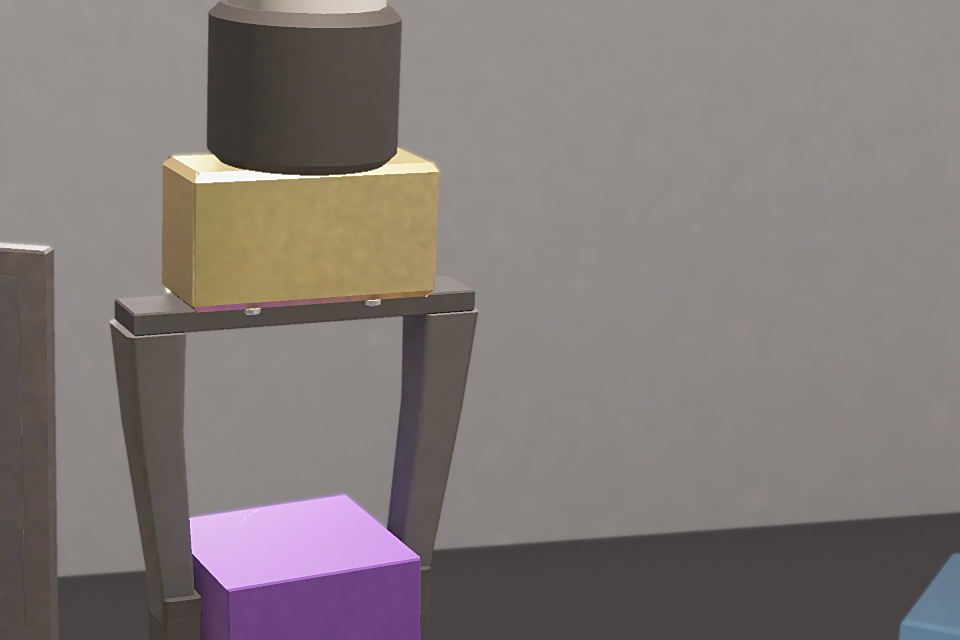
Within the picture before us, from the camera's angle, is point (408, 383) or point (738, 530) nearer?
point (408, 383)

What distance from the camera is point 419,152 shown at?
13.769ft

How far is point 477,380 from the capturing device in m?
4.345

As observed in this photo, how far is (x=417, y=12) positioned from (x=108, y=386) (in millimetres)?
874

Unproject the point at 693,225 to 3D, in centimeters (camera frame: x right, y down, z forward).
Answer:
(40.9, -18.1, 439.3)

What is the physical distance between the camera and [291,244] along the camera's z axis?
594 mm

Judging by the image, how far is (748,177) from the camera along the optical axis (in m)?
4.401

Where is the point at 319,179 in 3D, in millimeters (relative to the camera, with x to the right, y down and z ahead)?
(-41, -36, 593)

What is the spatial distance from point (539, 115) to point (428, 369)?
3644 millimetres

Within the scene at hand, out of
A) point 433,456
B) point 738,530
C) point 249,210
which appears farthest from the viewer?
point 738,530

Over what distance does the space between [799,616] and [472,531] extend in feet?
2.187

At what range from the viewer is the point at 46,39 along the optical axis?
395.0cm

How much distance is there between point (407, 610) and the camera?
24.39 inches

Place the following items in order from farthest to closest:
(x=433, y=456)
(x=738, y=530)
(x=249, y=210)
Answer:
(x=738, y=530), (x=433, y=456), (x=249, y=210)

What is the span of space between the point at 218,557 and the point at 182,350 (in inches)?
2.41

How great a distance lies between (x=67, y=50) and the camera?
13.009ft

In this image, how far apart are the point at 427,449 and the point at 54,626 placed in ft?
0.684

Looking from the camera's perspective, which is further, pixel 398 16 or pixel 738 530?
pixel 738 530

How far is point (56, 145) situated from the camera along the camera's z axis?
4001 mm

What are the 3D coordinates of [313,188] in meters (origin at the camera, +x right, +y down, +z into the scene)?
(-0.043, -0.034, 0.593)

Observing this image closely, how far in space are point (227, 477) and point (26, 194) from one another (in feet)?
2.137

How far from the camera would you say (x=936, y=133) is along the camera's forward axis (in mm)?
4494
